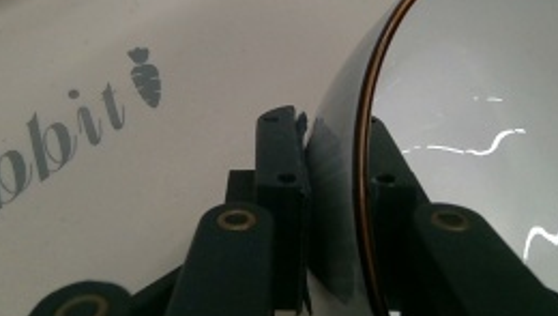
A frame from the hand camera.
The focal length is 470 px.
**Question:** Could you work out the distance between point (82, 18) and point (149, 231)? Use cm. Round it.
**Answer:** 7

**Question:** Depth to point (187, 52), please. Use cm. Round it.
**Answer:** 15

**Question:** How far away does point (11, 48) sit from the point where this was shot? Use cm. Round it.
**Answer:** 13

**Question:** what is distance of point (192, 207) to the camera
Use cm. Round it.
**Answer:** 14

**Question:** What's the camera depth reading for point (82, 18)? Use cm. Round it.
**Answer:** 14

**Question:** What's the z-distance of point (149, 231) from the camera? Use cm. Round it.
**Answer:** 13

**Question:** I want to know how far point (13, 112) is from the camera. Use cm. Round it.
**Answer:** 13

**Question:** What's the depth of point (200, 119) in this frame? Use cm. Round it.
**Answer:** 14

